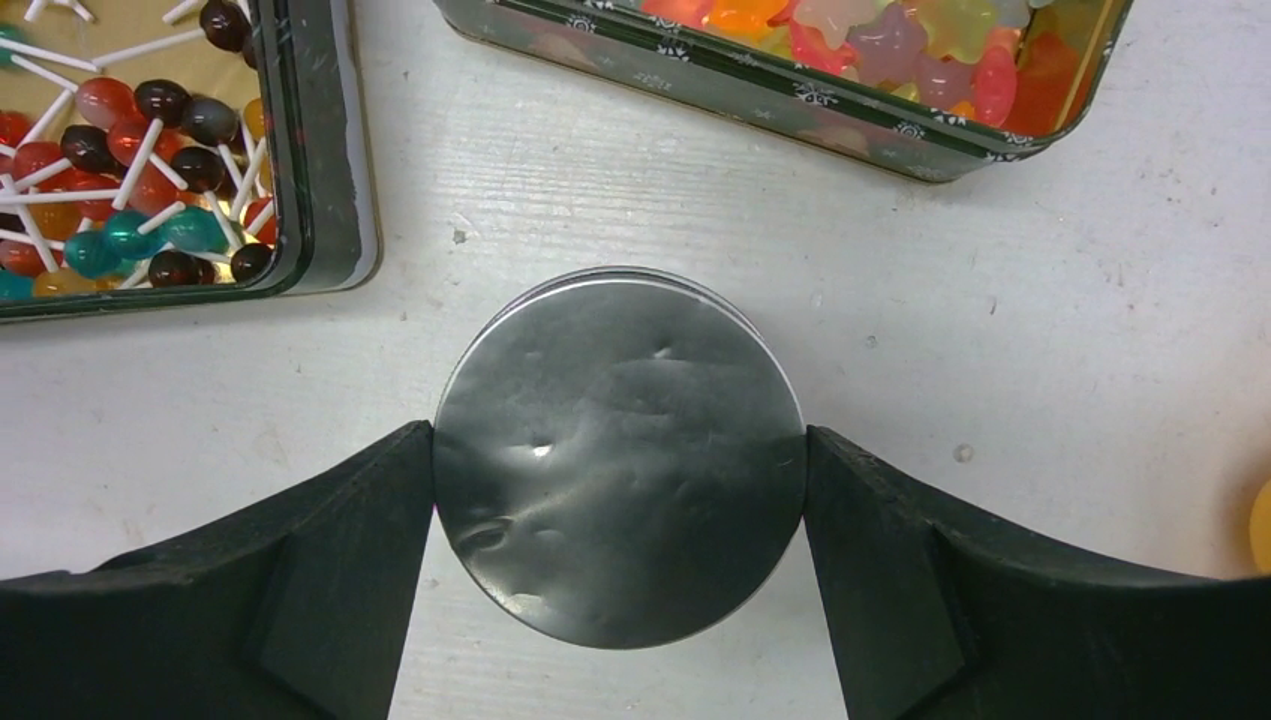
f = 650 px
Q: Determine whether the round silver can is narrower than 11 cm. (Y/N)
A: Y
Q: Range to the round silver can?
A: It's 13.6 cm away.
